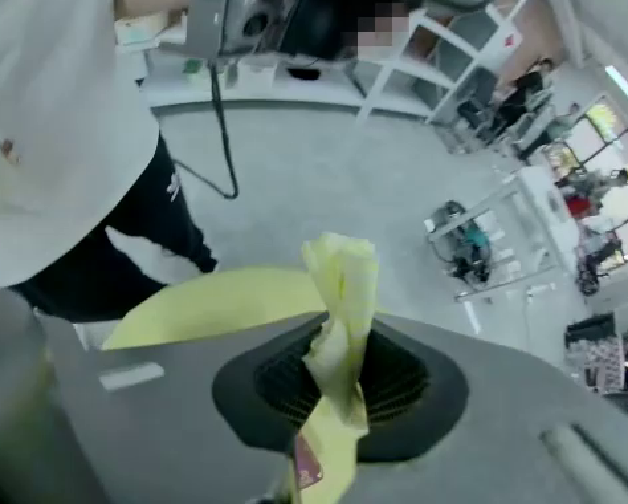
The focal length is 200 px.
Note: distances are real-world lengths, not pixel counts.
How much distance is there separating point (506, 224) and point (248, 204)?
4.771 feet

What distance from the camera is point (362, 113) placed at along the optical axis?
148.5 centimetres

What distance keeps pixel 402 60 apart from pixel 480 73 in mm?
1023

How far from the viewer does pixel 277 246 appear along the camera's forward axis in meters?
1.094

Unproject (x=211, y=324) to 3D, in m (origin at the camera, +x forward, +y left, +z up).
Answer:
(0.274, 0.145, -0.104)

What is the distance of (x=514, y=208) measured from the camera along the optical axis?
2.679ft

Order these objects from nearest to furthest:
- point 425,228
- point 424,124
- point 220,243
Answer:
1. point 220,243
2. point 425,228
3. point 424,124

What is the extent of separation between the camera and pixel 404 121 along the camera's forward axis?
1731 mm

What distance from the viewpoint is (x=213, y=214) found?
1062 millimetres

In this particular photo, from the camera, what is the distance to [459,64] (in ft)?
3.680

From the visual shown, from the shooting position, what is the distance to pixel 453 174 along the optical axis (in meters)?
1.652

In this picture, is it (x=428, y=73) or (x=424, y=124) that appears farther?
(x=424, y=124)

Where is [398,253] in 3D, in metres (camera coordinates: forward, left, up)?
(1.227, -0.540, -0.025)

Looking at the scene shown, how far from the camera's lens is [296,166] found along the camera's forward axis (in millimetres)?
1248

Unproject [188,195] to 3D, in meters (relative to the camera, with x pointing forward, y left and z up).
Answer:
(1.056, 0.731, 0.295)

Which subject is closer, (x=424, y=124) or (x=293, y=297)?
(x=293, y=297)

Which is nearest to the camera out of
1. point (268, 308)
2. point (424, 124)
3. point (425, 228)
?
point (268, 308)

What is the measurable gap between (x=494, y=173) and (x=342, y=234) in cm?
264.0

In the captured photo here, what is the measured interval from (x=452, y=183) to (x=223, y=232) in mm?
2000

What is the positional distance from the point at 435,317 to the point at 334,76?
7.040 feet

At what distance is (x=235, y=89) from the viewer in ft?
3.455

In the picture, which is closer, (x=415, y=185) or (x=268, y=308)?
(x=268, y=308)

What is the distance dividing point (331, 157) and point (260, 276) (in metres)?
1.266
